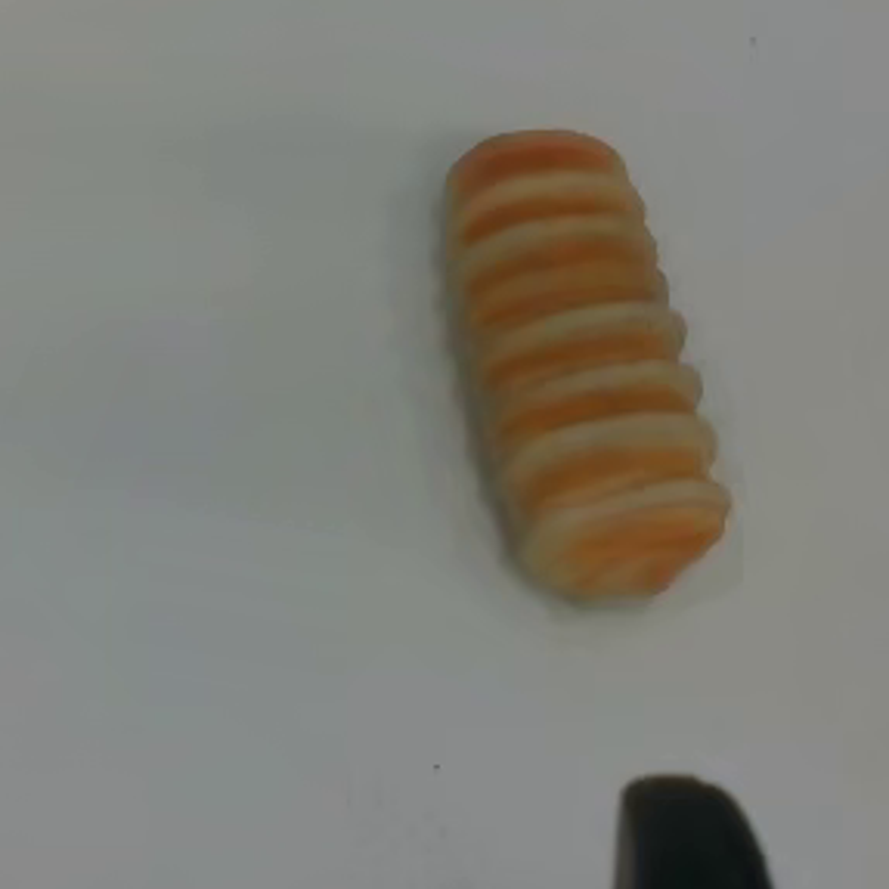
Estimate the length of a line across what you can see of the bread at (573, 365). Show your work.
True size ≈ 6.1 cm
Edges: (473, 392), (683, 337)
Size in the image = sqrt((683 - 473)^2 + (392 - 337)^2) = 217 px
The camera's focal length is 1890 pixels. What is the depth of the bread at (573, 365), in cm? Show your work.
Distance = focal length * true size / size in the image = 1890 * 6.1 / 217 = 53.1 cm
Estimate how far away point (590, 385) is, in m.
0.520
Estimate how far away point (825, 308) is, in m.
0.589
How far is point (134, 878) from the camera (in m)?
0.491
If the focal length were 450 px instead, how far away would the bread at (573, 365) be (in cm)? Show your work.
Distance = focal length * true size / size in the image = 450 * 6.1 / 217 = 12.6 cm
